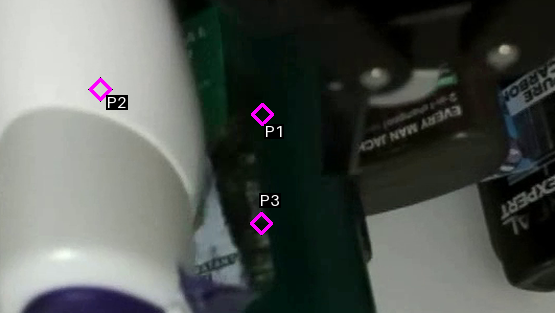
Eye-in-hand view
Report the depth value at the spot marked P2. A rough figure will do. 120 millimetres
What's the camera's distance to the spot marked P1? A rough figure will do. 214 millimetres
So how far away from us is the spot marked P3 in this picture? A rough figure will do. 197 millimetres
